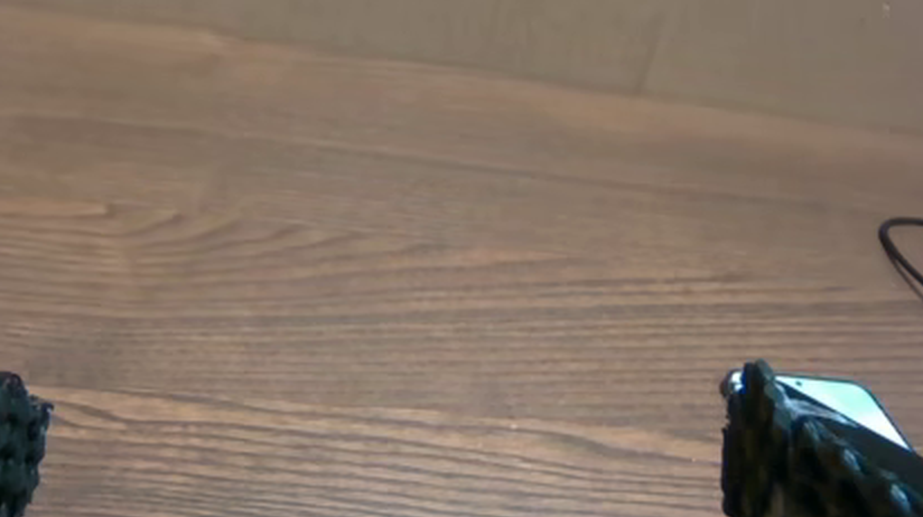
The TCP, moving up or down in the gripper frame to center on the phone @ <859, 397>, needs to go 19.0 centimeters down.
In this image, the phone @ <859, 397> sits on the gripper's right.
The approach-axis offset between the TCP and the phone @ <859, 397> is 19.4 centimeters.
